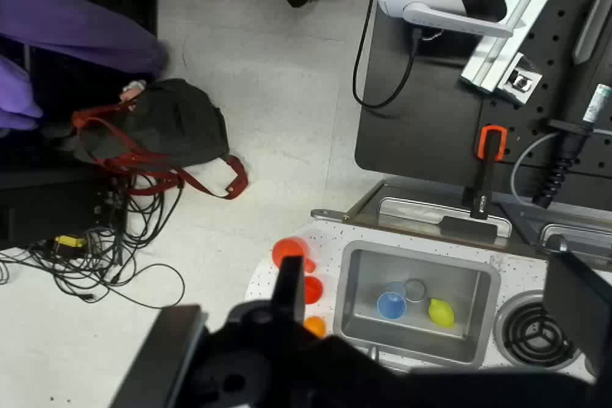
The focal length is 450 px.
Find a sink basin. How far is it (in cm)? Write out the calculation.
Position in the image: (461, 281)
Edges: (338, 291), (493, 319)
Apparent span = sqrt((493 - 338)^2 + (319 - 291)^2) = 158 px
True span: about 25.9 cm
Depth = focal length * true span / apparent span = 450 * 25.9 / 158 = 73.8 cm
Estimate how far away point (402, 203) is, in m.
0.853
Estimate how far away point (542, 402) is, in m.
0.087
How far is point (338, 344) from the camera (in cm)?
9.5
